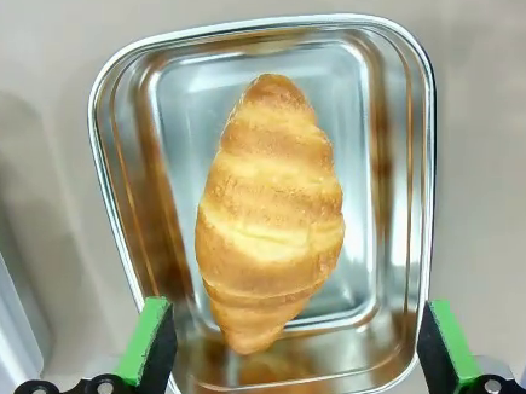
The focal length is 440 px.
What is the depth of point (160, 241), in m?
0.199
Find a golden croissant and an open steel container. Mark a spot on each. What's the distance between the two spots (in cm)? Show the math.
Golden croissant: at (267, 207), depth ≈ 17.6 cm
Open steel container: at (399, 68), depth ≈ 16.6 cm
Difference in the image plane ≈ 7.6 cm
Depth difference = 17.6 − 16.6 = 1.0 cm
Distance = √(difference in the image plane² + depth difference²) = √(7.6² + 1.0²) = 7.7 cm
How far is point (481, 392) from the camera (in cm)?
8.6
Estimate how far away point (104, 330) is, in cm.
24.6
